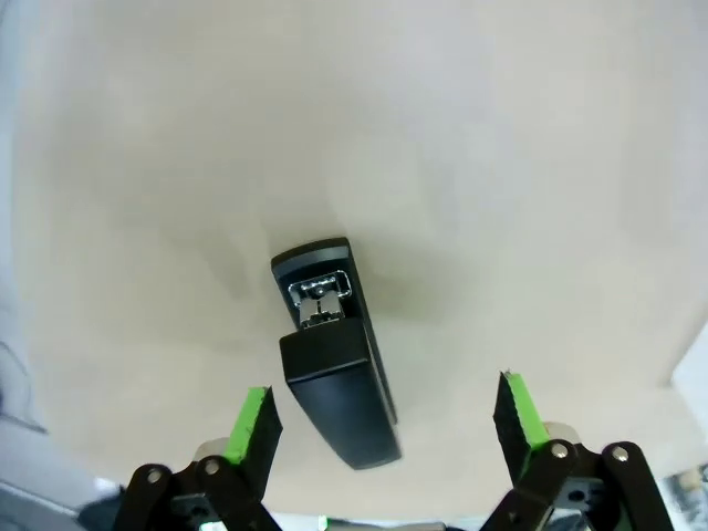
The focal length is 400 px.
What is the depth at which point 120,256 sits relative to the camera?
0.498 ft

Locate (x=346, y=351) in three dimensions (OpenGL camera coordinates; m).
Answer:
(-0.003, -0.024, -0.119)

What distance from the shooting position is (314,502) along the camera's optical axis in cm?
27.1

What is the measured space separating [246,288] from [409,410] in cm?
12.2

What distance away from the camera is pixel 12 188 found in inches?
5.01

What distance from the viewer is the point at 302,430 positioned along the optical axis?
22.2 cm

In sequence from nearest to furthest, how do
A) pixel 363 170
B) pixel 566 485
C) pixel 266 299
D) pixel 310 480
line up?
pixel 566 485
pixel 363 170
pixel 266 299
pixel 310 480

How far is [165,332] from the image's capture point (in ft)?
0.571

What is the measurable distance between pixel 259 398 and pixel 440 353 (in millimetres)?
109

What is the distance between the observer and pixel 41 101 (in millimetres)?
113

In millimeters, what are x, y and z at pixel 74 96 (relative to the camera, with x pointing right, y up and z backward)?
(-107, 67, -116)

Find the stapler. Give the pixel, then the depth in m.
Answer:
[333,355], 0.118 m

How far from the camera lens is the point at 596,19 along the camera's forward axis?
124 millimetres

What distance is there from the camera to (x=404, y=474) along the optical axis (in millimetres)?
265

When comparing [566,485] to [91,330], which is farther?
[91,330]

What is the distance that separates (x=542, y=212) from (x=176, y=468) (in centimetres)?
26.9

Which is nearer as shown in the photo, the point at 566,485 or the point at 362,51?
the point at 566,485

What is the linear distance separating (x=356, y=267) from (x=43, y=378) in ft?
0.645
